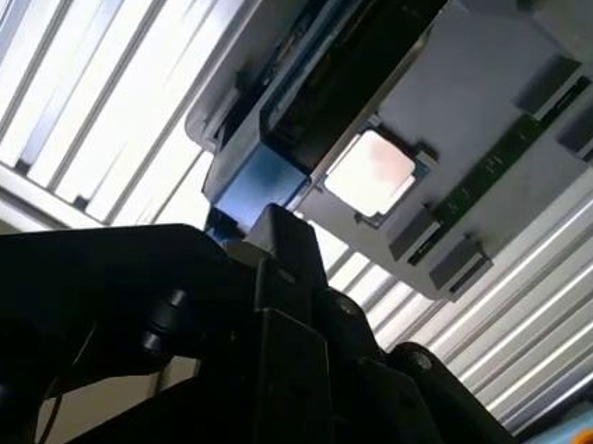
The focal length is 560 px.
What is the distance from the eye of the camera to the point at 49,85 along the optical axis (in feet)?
1.02

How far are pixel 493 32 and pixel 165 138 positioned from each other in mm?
189

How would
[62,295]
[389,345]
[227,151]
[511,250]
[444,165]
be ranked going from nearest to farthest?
[62,295], [227,151], [444,165], [511,250], [389,345]

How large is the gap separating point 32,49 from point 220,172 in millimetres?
178

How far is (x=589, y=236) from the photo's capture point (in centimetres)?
37.2

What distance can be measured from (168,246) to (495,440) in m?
0.07

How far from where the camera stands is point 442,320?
1.289ft

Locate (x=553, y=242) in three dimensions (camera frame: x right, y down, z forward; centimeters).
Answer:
(16.7, 1.4, 37.1)

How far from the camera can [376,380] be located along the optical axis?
0.09 m

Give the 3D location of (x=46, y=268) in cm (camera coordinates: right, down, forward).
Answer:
(-4.0, 0.7, 8.5)

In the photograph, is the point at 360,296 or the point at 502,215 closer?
the point at 502,215

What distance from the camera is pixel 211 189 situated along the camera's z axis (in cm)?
19.0

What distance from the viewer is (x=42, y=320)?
7.5cm

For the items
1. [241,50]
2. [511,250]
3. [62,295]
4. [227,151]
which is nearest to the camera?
[62,295]

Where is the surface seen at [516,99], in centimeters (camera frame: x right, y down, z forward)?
(12.3, -6.8, 32.2)

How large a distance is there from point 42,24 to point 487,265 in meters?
0.29

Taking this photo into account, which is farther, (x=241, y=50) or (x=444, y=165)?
(x=444, y=165)

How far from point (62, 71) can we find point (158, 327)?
25.6 cm

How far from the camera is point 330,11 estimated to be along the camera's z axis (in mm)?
192

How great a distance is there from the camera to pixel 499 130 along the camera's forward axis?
328 mm

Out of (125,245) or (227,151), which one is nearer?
(125,245)

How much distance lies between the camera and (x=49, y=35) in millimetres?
300

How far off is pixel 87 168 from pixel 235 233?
0.19 metres
